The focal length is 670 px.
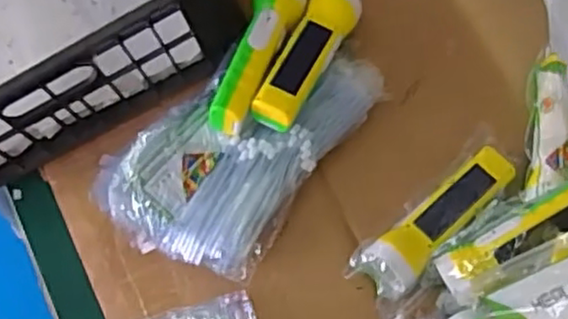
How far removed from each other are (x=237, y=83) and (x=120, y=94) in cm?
13.4

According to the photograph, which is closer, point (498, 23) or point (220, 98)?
point (220, 98)

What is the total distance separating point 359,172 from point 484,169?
5.04 inches

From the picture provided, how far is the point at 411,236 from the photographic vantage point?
62.2cm

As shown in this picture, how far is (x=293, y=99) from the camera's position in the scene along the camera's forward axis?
653 mm

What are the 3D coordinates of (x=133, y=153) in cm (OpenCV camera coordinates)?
(-14.2, -0.4, 65.7)

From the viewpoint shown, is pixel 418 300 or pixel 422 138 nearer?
pixel 418 300

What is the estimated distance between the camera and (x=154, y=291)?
66.8cm

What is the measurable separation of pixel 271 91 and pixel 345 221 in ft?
0.484

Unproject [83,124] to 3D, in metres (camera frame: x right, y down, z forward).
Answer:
(-0.208, -0.034, 0.732)

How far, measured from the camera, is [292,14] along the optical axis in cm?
71.4

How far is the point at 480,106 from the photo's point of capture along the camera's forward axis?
701mm

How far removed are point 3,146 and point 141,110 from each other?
0.457 ft

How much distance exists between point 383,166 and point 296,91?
12.3 cm

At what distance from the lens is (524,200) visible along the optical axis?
0.611 m

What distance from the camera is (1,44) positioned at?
80.0cm

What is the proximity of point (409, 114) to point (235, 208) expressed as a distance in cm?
21.5

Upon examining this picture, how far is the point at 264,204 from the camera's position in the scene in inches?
25.92

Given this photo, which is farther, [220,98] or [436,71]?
[436,71]

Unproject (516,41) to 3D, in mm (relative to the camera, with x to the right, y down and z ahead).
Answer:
(248, -125, 718)

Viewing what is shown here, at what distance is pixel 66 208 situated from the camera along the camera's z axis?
0.714 m
